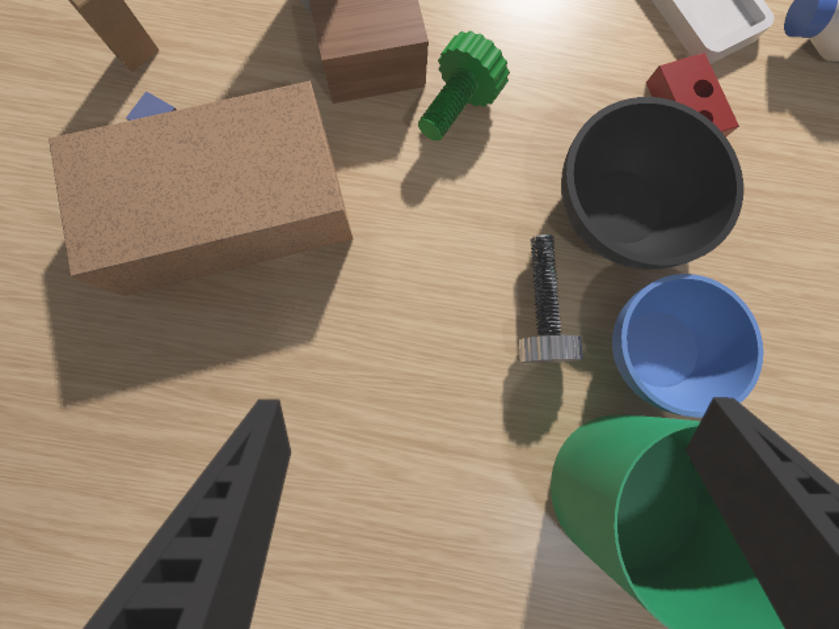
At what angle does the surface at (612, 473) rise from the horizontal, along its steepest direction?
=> 90 degrees
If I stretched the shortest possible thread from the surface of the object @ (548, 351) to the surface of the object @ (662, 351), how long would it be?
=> 0.8 in
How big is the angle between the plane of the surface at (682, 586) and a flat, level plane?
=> 90 degrees
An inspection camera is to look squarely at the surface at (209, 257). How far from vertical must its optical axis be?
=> 90 degrees
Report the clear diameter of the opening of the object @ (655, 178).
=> 4.0 in
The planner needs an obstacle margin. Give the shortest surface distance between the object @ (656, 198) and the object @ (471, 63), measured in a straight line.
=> 2.4 in
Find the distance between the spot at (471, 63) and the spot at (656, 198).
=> 6.3 in
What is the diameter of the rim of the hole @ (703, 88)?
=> 0.6 in
